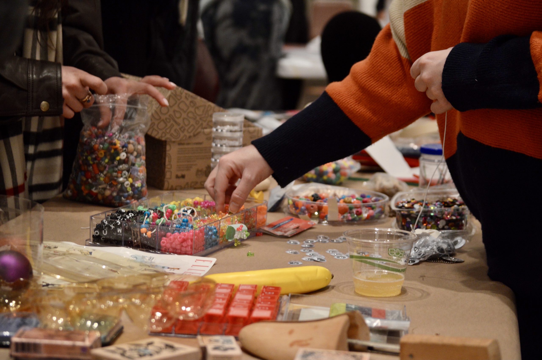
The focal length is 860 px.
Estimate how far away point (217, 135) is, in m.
1.71
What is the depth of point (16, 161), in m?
1.45
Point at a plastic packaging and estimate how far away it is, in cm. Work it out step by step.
Position in the image: (128, 297)
Opposite edges: (32, 309), (212, 294)
Size in the image = √((212 - 32)² + (309 - 294)²) = 181 px
Actual size ≈ 20.9 cm
Depth = focal length · actual size / size in the image = 860 · 20.9 / 181 = 99.3 cm
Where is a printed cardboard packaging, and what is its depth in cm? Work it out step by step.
Position in the image: (183, 140)
Opposite edges: (166, 189), (198, 97)
Size in the image = √((198 - 166)² + (189 - 97)²) = 97 px
Actual size ≈ 19.3 cm
Depth = focal length · actual size / size in the image = 860 · 19.3 / 97 = 171.1 cm
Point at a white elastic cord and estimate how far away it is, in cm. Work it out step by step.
Position in the image: (434, 172)
Opposite edges: (414, 229), (447, 111)
Size in the image = √((447 - 414)² + (229 - 111)²) = 123 px
Actual size ≈ 18.8 cm
Depth = focal length · actual size / size in the image = 860 · 18.8 / 123 = 131.4 cm
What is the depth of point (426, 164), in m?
1.75
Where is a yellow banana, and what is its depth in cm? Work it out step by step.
Position in the image: (281, 278)
Opposite edges: (206, 277), (330, 279)
Size in the image = √((330 - 206)² + (279 - 277)²) = 124 px
Actual size ≈ 16.0 cm
Depth = focal length · actual size / size in the image = 860 · 16.0 / 124 = 111.0 cm
